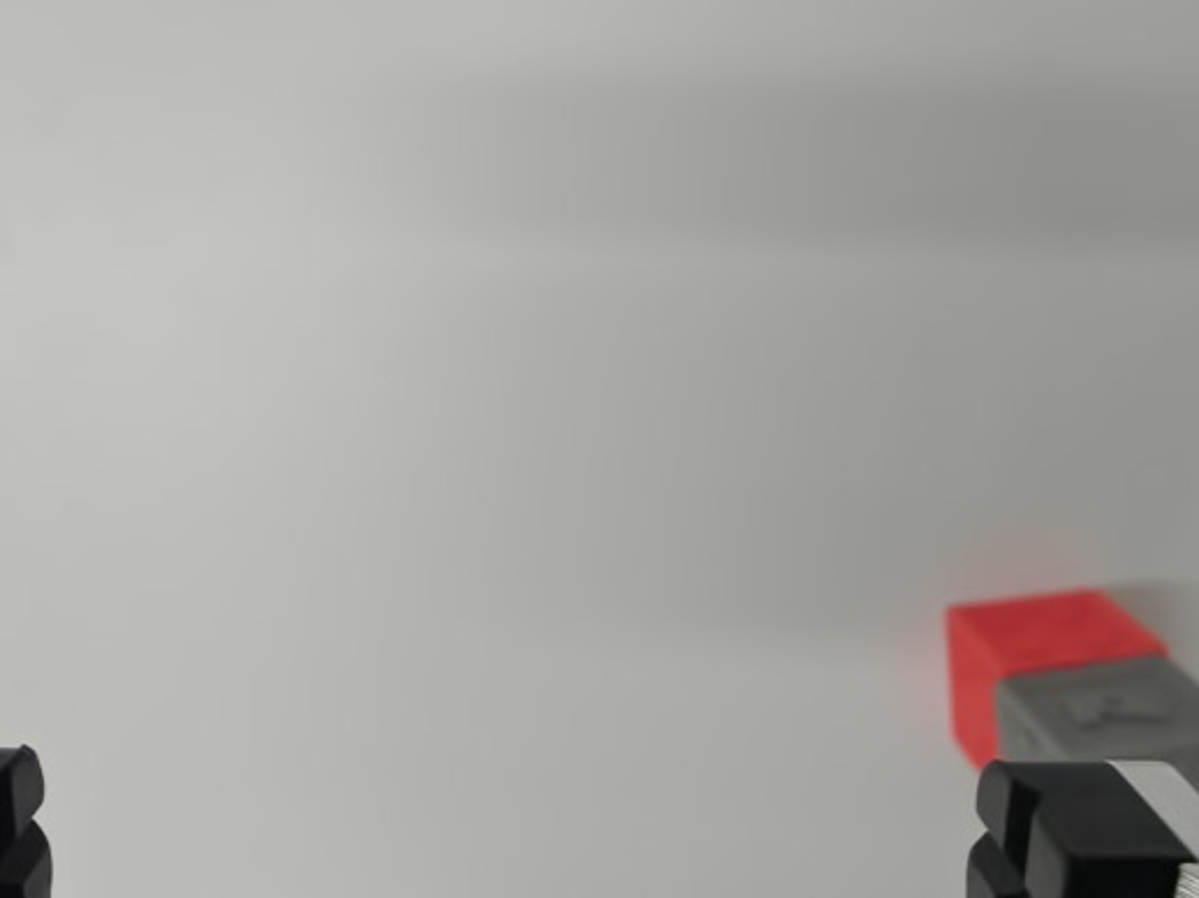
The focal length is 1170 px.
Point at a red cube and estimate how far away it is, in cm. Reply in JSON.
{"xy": [1028, 663], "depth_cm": 38.1}
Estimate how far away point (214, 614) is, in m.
0.434
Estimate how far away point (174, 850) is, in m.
0.460
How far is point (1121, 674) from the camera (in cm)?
36.8
